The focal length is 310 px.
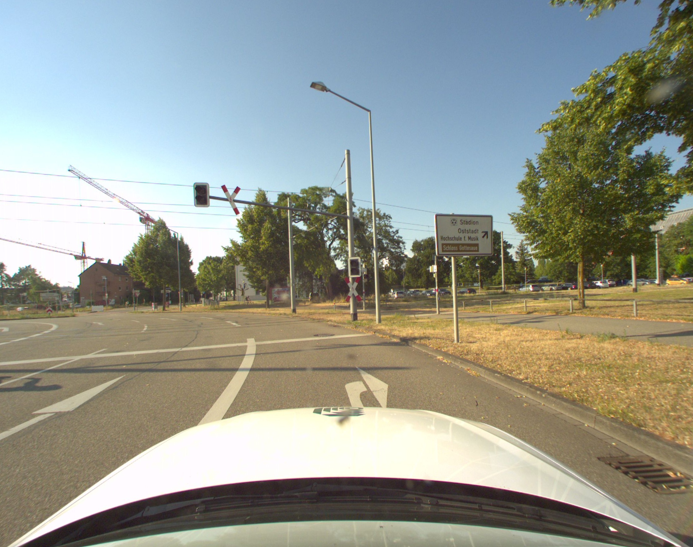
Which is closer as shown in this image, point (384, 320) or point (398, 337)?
point (398, 337)

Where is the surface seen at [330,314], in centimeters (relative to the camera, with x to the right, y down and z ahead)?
(-118, 294, 2195)

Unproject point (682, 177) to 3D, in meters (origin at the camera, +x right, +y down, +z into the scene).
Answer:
(5.91, -1.66, 5.78)

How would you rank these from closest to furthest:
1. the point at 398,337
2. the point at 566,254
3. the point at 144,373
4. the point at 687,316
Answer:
the point at 144,373 < the point at 398,337 < the point at 687,316 < the point at 566,254

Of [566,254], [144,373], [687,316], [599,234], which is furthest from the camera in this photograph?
[566,254]

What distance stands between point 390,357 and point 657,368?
455cm

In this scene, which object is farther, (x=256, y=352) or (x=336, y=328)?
(x=336, y=328)

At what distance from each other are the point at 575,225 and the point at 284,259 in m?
21.1

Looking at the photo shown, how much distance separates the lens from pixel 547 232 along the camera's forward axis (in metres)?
16.0

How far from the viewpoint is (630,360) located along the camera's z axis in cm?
593

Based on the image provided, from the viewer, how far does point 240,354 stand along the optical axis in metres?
7.53

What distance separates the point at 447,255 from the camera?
8.40m

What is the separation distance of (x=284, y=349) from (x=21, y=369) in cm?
596

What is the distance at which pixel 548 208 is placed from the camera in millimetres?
15237

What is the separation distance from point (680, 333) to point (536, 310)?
23.2ft

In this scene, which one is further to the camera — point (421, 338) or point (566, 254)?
point (566, 254)

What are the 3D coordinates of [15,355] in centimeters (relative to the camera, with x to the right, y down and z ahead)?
(-956, 234, 834)

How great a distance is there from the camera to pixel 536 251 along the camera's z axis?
53.7ft

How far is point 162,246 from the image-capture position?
125ft

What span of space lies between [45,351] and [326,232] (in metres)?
31.6

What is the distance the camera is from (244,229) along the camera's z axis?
27335mm

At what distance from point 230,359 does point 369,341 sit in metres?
4.05

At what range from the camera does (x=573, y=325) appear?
414 inches
